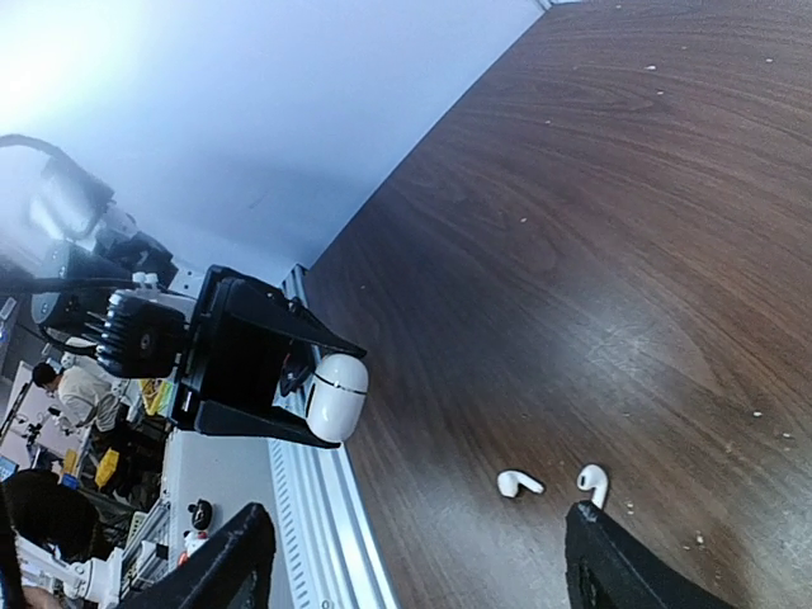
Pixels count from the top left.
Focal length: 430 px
### Are the fingertips left or right of the held case at (336, 397) from this viewpoint?
(A) left (B) right
B

### Is the end effector positioned to the right of the earbuds?
(A) Yes (B) No
B

### Can you tell me whether moving the gripper 15 cm forward would bring its fingertips beyond the held case at (336, 397)?
(A) Yes (B) No
A

